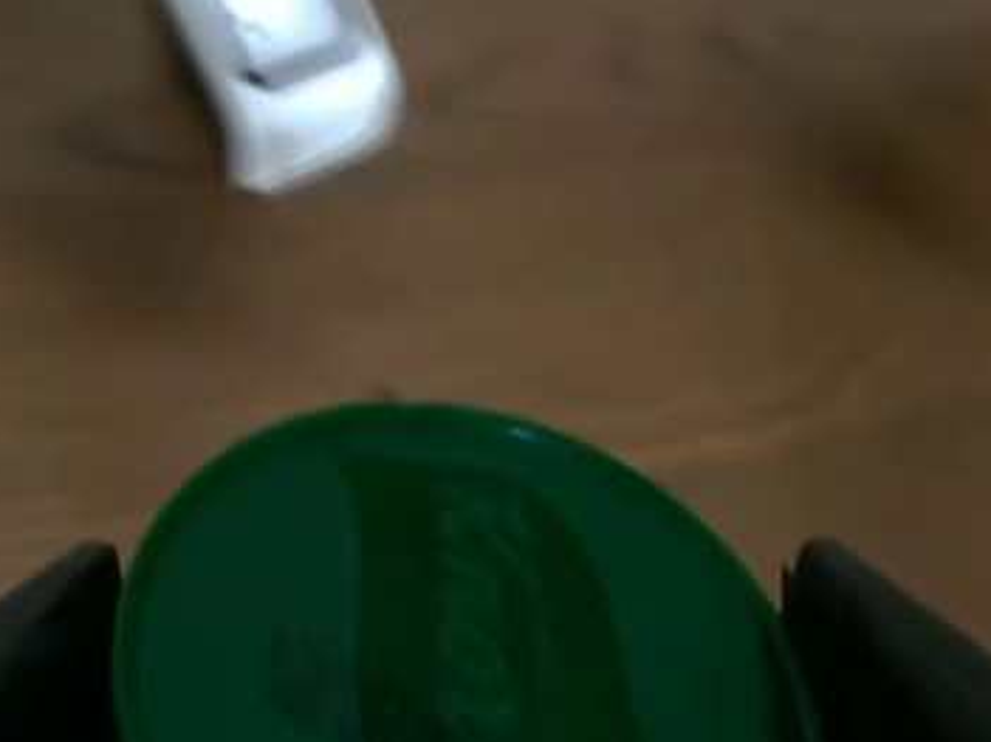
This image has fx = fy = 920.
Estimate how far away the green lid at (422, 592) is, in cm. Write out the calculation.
Actual size ≈ 5.9 cm
Endpoints: (128, 592), (760, 592)
Size in pixels = 760 − 128 = 632 px
Depth = focal length × actual size ÷ size in pixels = 920 × 5.9 ÷ 632 = 8.6 cm
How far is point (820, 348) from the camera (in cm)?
55.3
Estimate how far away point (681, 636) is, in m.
0.084
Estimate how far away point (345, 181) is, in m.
0.498
